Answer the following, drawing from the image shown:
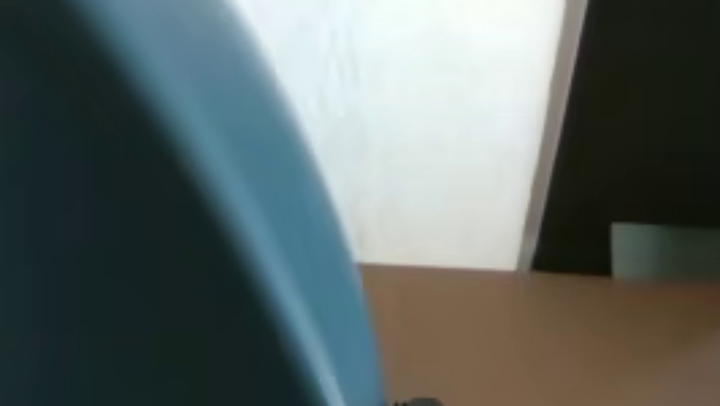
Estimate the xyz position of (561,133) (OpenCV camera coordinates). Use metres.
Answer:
(0.234, -0.081, 1.016)

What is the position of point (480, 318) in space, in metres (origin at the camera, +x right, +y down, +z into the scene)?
(0.170, 0.160, 1.254)

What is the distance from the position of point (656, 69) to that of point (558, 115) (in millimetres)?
113

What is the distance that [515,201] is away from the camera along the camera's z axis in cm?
110.1

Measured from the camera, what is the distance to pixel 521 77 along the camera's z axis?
34.09 inches

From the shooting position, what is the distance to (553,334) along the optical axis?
1234 millimetres

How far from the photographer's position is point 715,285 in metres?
1.252

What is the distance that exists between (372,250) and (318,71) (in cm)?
44.0

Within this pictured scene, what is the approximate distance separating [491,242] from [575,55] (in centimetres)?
42.2

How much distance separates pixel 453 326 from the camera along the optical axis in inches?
49.21

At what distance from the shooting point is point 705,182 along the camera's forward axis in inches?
44.82

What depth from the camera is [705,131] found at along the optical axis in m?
1.033

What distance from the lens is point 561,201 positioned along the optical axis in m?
1.179

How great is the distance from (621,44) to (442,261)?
490 mm

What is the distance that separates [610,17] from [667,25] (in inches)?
2.44

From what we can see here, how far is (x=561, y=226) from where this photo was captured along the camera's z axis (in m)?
1.227

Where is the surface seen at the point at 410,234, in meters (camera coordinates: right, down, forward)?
(0.069, 0.041, 1.213)
